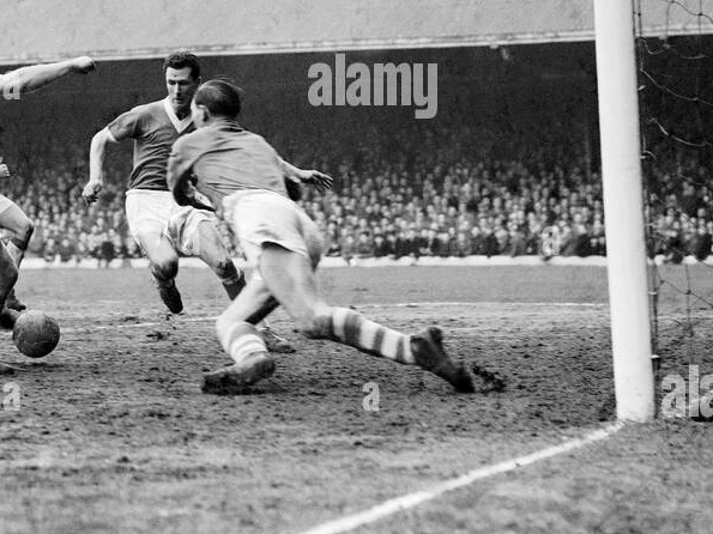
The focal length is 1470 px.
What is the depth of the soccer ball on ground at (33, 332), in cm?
827.3
